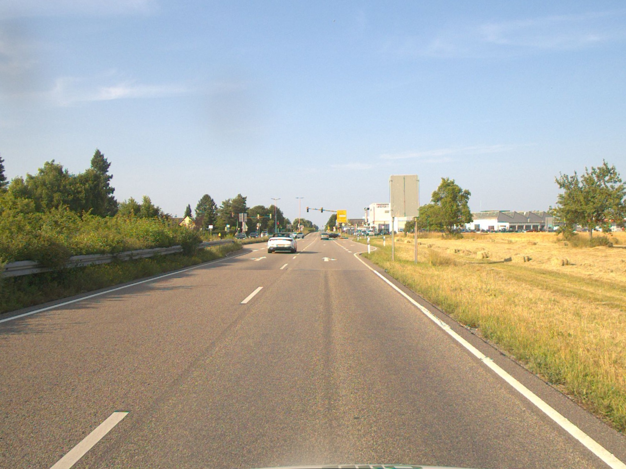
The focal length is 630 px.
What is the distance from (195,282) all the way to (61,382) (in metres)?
12.1

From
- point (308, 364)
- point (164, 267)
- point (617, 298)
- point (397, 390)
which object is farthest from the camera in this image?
point (164, 267)

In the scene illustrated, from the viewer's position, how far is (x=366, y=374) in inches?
268

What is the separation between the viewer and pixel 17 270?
1377 centimetres

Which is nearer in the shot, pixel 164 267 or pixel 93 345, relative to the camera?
pixel 93 345

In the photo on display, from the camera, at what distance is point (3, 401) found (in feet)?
18.9

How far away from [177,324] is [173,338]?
1305 mm

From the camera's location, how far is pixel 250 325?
10.3 metres

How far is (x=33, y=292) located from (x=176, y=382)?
8.75 metres

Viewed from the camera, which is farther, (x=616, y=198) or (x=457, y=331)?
(x=616, y=198)

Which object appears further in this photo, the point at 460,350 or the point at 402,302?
the point at 402,302

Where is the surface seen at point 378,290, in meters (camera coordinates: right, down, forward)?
(1.71, 1.38, 16.32)

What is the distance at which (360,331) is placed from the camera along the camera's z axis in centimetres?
976

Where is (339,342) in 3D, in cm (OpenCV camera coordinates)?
(37, 142, 875)

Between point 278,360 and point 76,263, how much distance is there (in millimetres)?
10990

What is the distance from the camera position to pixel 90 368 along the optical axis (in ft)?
23.2

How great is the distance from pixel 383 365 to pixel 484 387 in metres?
1.35

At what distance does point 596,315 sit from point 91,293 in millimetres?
11350

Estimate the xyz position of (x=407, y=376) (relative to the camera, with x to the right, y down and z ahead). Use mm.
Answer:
(1013, 1450, 6727)

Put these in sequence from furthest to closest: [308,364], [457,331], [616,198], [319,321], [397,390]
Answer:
[616,198]
[319,321]
[457,331]
[308,364]
[397,390]

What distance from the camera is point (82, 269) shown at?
17364 mm

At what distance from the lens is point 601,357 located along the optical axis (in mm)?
7586

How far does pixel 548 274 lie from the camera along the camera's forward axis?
24.2 m
